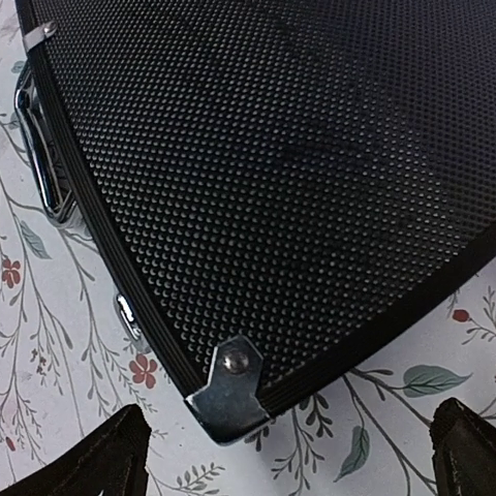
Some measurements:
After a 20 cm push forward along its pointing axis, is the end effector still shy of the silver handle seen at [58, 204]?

No

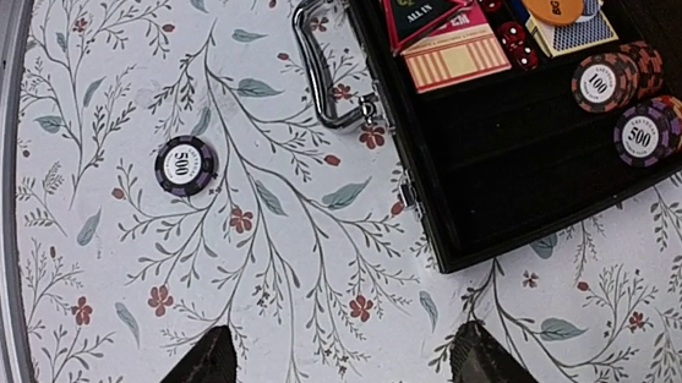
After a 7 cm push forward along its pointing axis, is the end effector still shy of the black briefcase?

Yes

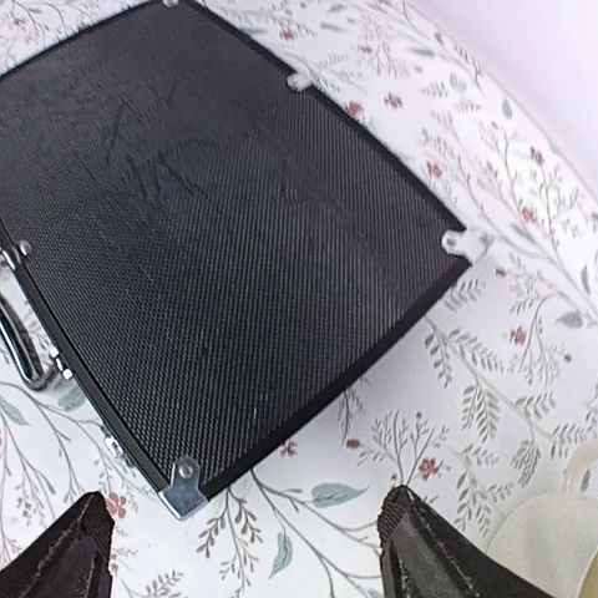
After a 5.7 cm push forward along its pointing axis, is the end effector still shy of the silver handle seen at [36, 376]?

Yes

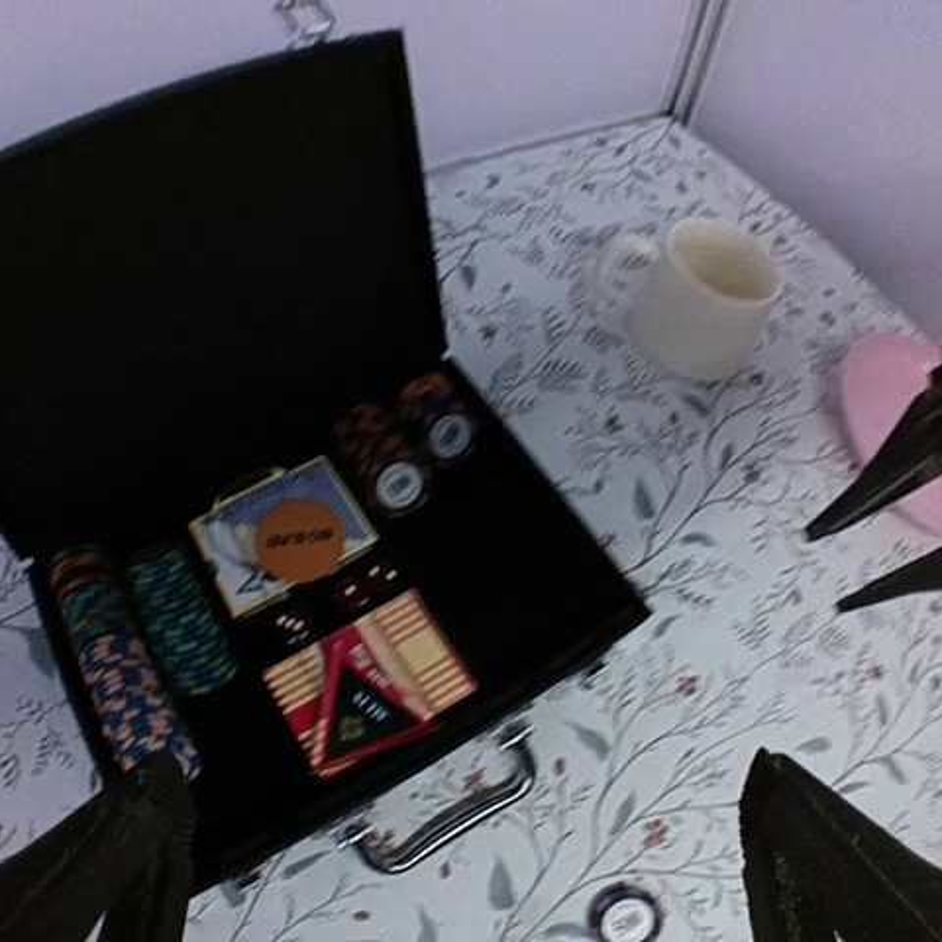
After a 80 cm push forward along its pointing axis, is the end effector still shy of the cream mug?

No

